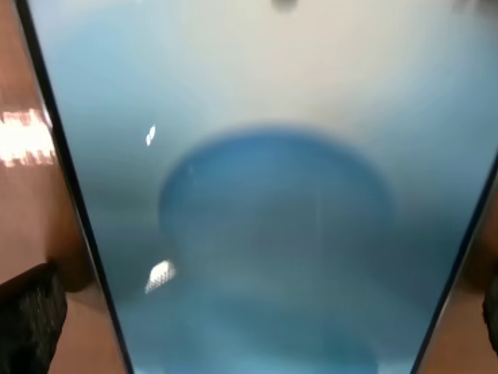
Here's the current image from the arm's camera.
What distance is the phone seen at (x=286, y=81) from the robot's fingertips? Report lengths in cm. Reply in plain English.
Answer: Measured from the fingertips, the phone seen at (x=286, y=81) is 4.9 cm away.
